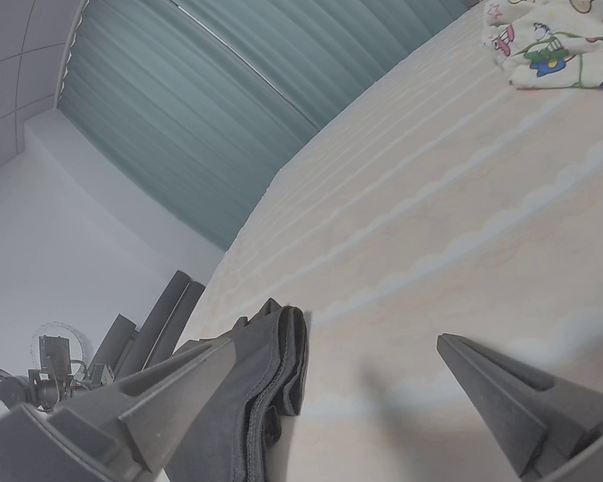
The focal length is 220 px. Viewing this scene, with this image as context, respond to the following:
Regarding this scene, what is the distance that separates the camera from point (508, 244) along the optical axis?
3.74 inches

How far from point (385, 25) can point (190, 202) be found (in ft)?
7.128

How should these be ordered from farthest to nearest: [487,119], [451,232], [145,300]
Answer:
[145,300] > [487,119] > [451,232]

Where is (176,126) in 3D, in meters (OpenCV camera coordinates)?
(-1.060, -0.923, 1.639)

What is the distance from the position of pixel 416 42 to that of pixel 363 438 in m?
1.734

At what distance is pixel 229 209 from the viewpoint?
2.124m

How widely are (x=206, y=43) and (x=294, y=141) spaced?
0.966m

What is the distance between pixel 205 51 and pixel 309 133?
3.177 feet

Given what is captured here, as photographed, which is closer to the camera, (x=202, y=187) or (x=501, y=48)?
(x=501, y=48)

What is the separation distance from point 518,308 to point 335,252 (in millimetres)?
181

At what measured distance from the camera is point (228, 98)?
4.736ft

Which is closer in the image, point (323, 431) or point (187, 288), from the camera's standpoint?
point (323, 431)

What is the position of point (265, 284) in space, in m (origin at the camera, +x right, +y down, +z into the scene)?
(-0.056, 0.066, 0.348)

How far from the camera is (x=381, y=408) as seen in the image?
101 mm

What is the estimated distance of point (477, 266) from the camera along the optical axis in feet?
0.346

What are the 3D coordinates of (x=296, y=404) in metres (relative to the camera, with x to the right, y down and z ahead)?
(-0.007, 0.121, 0.148)

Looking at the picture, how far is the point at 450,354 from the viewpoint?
0.074 meters

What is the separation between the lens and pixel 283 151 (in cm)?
166.2

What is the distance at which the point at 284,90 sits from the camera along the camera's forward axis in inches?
53.27

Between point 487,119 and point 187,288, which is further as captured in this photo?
point 187,288

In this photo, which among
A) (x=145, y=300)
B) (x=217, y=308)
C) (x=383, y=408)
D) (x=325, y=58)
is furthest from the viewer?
(x=145, y=300)

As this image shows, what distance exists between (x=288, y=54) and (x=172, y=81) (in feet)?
3.041

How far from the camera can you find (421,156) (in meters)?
0.222
